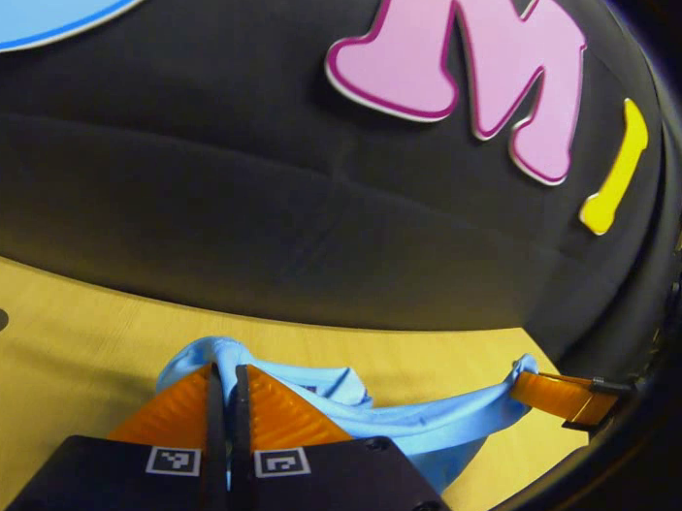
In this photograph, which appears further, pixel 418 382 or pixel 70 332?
pixel 418 382

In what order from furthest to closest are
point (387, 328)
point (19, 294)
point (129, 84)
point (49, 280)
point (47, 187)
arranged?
point (387, 328) > point (49, 280) > point (19, 294) > point (47, 187) > point (129, 84)

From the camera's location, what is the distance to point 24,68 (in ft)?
0.308

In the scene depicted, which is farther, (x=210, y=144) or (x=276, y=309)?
(x=276, y=309)

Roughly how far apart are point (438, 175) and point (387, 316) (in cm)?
23.7

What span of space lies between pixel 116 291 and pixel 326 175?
31.3 cm

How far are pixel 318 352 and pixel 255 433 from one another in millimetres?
322

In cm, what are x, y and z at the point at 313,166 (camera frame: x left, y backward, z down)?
(1.9, -23.7, -8.0)

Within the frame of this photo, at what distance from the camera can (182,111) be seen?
0.174 metres

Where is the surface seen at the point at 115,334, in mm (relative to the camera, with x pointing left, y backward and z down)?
(240, -270, 109)

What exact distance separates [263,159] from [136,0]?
170mm

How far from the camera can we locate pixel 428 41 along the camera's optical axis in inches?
7.59

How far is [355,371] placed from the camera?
37.9 centimetres

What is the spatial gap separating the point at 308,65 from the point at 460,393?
48.1cm

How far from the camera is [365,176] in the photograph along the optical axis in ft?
0.845

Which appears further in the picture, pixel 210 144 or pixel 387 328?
pixel 387 328

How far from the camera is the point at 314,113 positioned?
0.681 ft

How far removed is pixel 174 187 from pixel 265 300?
7.43 inches

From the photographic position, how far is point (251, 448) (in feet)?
0.235

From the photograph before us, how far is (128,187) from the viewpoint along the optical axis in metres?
0.205

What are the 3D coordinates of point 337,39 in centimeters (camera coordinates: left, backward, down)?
(-1.3, -17.3, -17.0)

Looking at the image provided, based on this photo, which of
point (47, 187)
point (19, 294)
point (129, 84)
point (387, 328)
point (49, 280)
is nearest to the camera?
point (129, 84)

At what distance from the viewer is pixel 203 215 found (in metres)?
0.245
